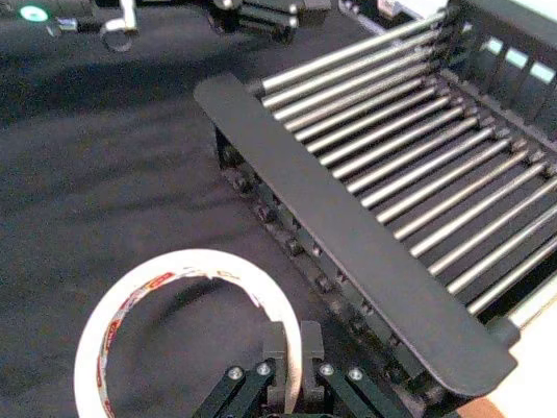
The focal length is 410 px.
Seen from the camera, the spot at (148, 224) lies at a depth of 29 centimetres.
The depth of the spot at (53, 369) is 23 centimetres.
The spot at (423, 181) has a depth from the camera of 32 centimetres.
The spot at (262, 20) sits 26 centimetres from the camera.
